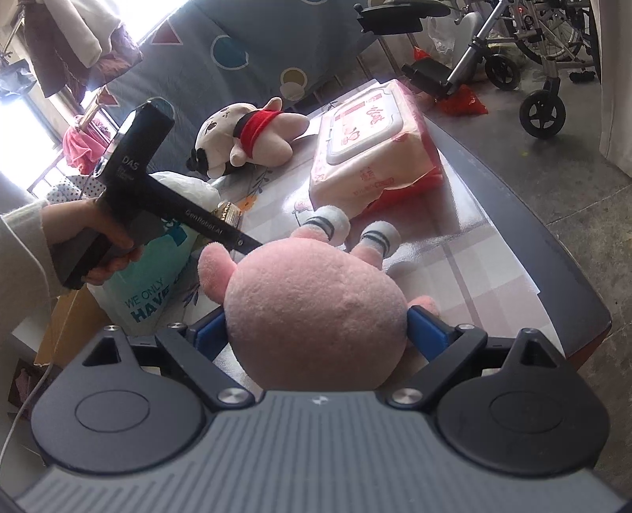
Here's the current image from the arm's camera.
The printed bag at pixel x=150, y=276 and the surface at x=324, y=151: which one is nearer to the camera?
The surface at x=324, y=151
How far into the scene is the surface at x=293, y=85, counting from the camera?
Roughly 142 centimetres
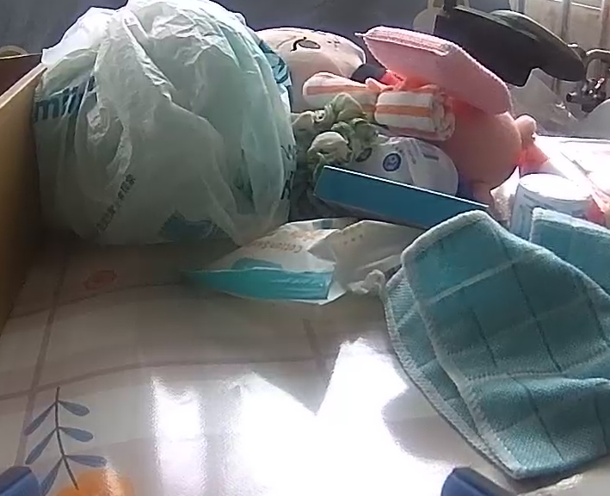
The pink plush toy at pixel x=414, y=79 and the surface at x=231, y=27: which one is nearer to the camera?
The surface at x=231, y=27
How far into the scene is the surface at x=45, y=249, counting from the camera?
Roughly 44 centimetres
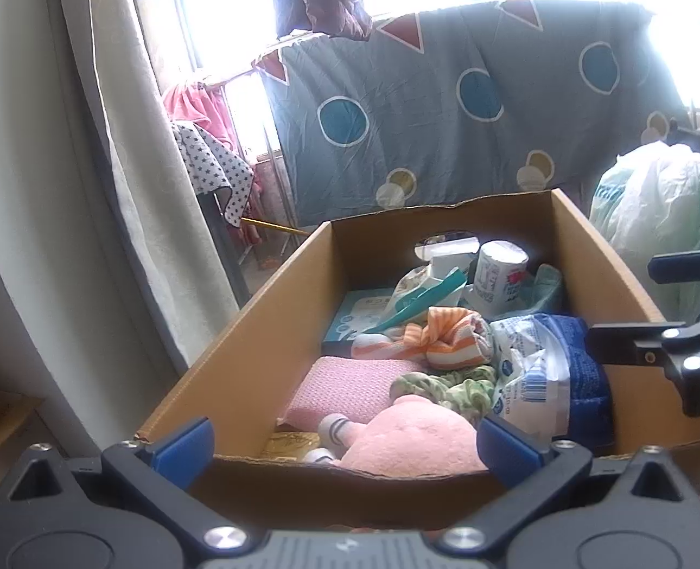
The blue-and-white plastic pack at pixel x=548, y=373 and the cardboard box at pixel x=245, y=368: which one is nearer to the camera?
The blue-and-white plastic pack
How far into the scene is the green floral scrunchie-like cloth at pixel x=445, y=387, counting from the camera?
Roughly 29 centimetres
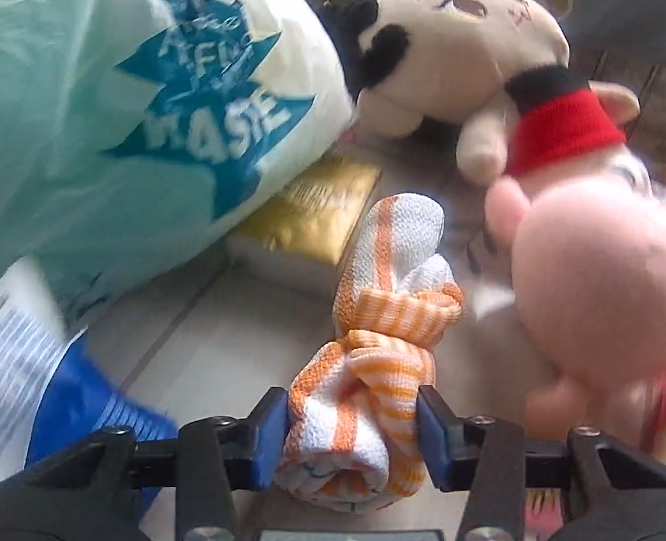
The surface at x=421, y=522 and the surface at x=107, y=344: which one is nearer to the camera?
The surface at x=421, y=522
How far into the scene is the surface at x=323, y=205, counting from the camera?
Roughly 20 centimetres
